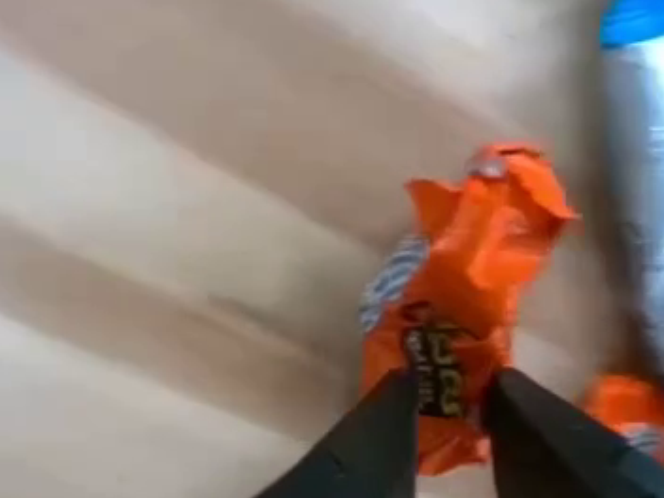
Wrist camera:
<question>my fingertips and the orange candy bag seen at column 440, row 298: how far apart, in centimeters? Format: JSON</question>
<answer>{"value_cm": 2.0}</answer>
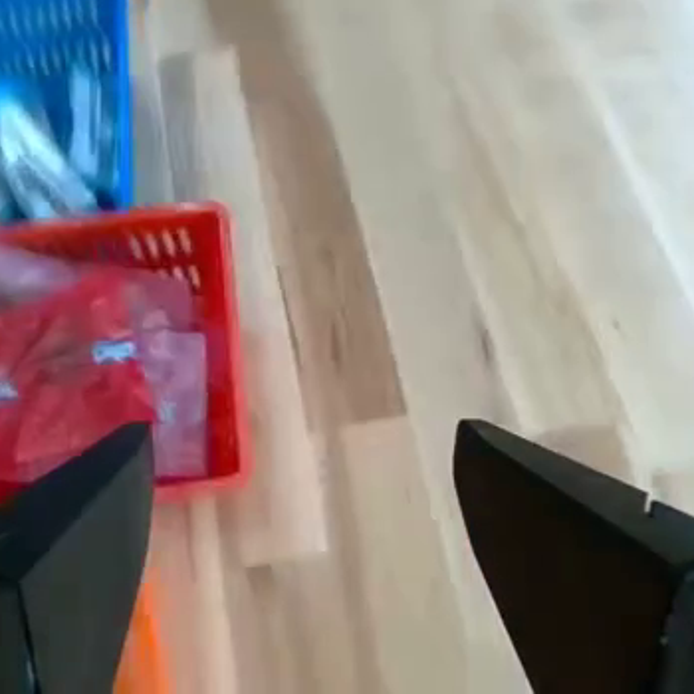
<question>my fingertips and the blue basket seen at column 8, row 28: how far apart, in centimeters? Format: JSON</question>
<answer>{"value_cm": 32.9}</answer>
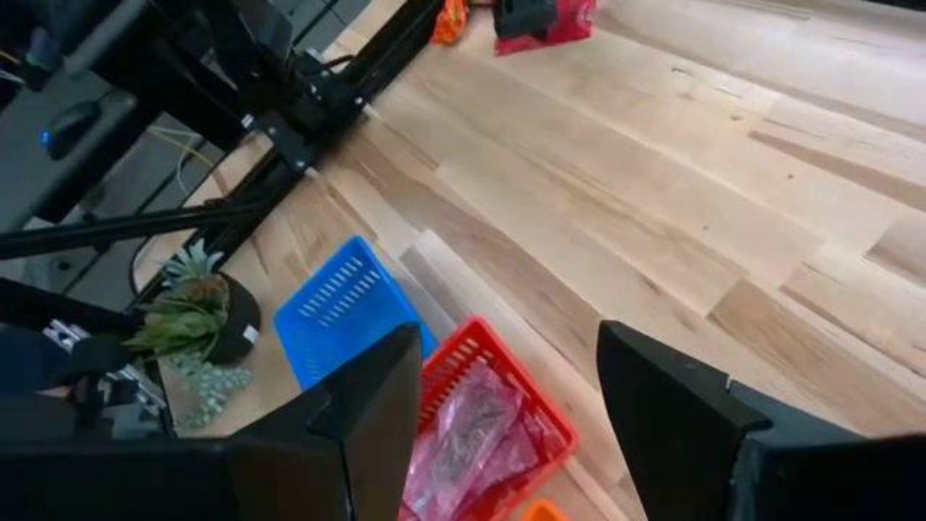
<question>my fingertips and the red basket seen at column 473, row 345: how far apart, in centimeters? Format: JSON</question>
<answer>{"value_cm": 24.5}</answer>
